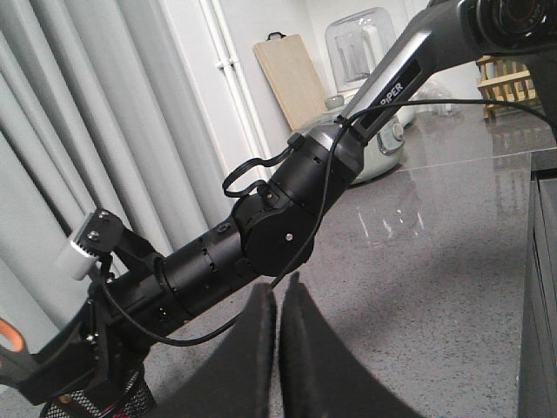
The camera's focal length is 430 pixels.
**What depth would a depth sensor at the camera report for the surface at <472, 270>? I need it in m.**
about 0.52m

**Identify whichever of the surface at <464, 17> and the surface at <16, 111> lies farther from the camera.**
the surface at <16, 111>

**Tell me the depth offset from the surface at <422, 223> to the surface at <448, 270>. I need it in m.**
about -0.14m

